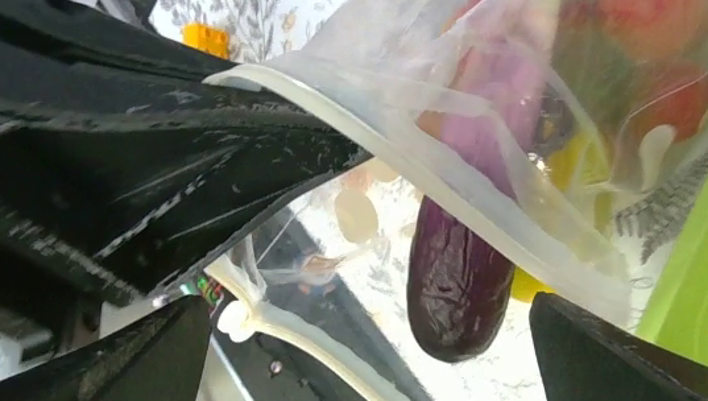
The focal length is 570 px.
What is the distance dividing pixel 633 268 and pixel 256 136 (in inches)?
9.52

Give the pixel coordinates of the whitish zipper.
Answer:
(376, 400)

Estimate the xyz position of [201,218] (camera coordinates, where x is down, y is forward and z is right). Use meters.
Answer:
(0.005, 0.160, -0.042)

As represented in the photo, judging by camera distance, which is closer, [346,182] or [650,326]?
[650,326]

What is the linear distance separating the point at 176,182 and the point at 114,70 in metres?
0.031

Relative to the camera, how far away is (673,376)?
85 mm

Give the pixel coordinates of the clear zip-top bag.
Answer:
[401,58]

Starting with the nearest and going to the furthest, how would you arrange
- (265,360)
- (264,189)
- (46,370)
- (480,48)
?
1. (46,370)
2. (264,189)
3. (480,48)
4. (265,360)

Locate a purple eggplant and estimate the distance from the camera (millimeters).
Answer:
(460,269), 178 millimeters

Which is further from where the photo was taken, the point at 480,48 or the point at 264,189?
the point at 480,48

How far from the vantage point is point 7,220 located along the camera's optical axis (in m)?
0.125

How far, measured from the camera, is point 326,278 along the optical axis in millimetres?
425

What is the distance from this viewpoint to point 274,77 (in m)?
0.138

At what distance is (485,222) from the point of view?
14.5cm

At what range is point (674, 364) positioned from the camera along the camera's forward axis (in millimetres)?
90

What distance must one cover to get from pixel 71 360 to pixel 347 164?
84 millimetres

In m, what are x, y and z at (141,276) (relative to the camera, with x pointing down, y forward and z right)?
(0.021, 0.157, -0.058)

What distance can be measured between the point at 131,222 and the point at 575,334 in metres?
0.109

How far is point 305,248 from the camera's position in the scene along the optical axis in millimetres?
439

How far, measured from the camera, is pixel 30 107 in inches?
4.41
